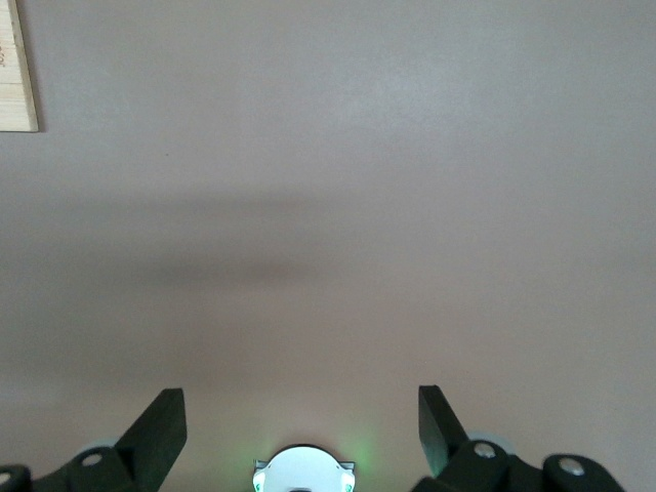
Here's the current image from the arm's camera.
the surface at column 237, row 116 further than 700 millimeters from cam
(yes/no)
no
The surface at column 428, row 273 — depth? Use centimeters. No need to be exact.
64 centimeters
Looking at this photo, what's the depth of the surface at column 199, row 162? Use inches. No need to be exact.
23 inches
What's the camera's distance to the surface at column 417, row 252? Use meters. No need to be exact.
0.63 meters
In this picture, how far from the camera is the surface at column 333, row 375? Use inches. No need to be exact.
27 inches
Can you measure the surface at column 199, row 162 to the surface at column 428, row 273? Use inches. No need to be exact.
16 inches
